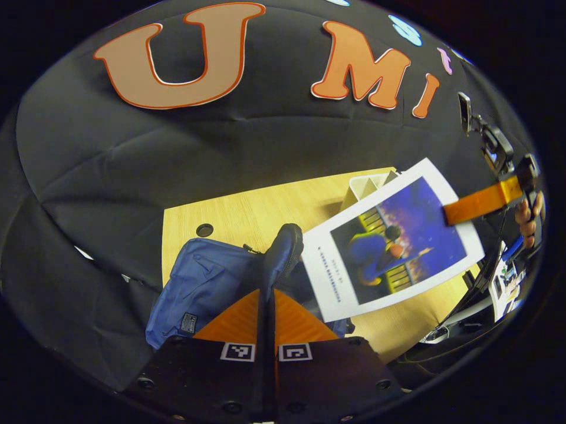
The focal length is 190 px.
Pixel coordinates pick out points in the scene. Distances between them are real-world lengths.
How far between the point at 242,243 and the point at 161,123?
1.429 feet

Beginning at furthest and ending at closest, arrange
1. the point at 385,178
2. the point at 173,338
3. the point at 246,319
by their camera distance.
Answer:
the point at 385,178 → the point at 246,319 → the point at 173,338

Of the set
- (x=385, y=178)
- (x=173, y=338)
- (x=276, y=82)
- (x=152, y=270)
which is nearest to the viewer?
(x=173, y=338)

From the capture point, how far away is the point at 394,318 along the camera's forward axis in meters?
0.386

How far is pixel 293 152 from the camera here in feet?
1.890

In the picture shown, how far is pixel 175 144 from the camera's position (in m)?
0.401

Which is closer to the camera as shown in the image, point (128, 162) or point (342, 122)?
point (128, 162)

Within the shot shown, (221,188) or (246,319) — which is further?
(221,188)

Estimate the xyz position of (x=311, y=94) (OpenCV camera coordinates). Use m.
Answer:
(0.080, -0.335, 0.387)

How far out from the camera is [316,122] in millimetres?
486

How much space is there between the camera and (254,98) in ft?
1.172

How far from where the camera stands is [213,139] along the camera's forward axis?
43.6cm

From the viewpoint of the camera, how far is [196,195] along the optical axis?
602 mm

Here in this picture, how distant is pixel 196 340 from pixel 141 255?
2.398ft

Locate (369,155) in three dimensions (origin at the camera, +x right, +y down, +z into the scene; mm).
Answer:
(382, -274, 724)

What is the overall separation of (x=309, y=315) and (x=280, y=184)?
2.110 ft

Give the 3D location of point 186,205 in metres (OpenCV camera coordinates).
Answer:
(-0.349, -0.030, 0.618)

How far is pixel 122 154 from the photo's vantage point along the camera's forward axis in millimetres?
327

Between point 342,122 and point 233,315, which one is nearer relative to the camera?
point 233,315

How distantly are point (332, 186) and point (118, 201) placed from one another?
0.778 m

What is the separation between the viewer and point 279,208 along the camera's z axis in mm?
642

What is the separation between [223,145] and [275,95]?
0.681ft

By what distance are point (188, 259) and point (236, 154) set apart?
1.143 ft
